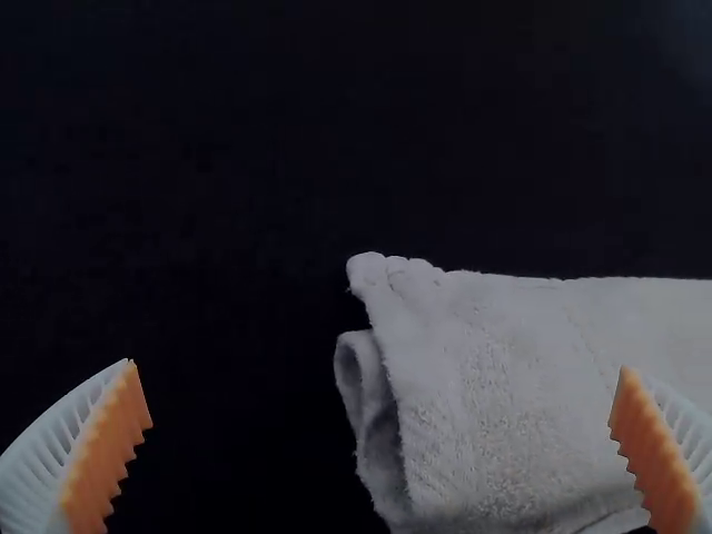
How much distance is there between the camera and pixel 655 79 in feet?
1.404

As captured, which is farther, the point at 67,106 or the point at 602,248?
the point at 602,248

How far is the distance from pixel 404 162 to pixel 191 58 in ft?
0.341

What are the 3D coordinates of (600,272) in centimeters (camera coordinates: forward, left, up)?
(26.8, -10.0, 0.3)

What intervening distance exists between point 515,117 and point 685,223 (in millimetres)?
126

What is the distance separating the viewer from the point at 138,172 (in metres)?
0.199

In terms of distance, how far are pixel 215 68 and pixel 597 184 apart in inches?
7.89

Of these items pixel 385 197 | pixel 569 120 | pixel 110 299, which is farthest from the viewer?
pixel 569 120

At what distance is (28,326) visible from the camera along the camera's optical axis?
155mm

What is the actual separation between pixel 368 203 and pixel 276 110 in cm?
5.6

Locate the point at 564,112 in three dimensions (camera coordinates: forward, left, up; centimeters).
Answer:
(32.9, -10.4, 9.5)

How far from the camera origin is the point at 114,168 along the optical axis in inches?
7.71

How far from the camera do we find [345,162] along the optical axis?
239mm

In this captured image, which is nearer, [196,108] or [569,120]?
[196,108]

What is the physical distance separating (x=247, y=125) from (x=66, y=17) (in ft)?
0.373

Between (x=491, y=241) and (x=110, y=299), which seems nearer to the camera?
(x=110, y=299)

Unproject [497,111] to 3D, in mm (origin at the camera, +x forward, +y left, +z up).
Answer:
(301, -58, 85)

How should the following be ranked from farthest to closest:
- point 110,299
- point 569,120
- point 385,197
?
point 569,120, point 385,197, point 110,299

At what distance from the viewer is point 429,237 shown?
0.236 m

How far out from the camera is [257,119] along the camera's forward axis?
23.4 centimetres

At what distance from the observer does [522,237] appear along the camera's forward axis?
258 millimetres

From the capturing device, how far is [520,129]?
0.300 metres

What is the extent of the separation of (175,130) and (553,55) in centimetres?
25.8
